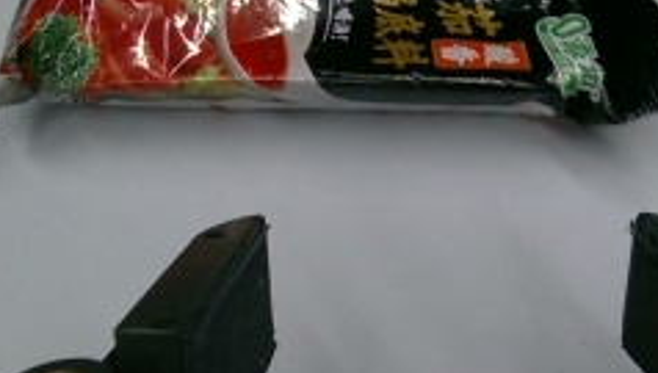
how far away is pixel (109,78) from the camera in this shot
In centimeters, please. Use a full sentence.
From where the picture was taken, pixel (109,78) is about 19.7 cm away.

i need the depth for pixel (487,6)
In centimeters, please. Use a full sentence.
From where the picture was taken, pixel (487,6) is about 21.6 cm away.

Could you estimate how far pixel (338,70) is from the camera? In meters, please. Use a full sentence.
The estimated depth of pixel (338,70) from the camera is 0.197 m.

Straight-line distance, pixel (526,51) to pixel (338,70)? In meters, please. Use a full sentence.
The distance of pixel (526,51) from pixel (338,70) is about 0.067 m.

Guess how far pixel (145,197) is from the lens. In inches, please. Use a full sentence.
From the lens, pixel (145,197) is about 8.0 in away.

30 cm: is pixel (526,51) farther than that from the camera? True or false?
False.

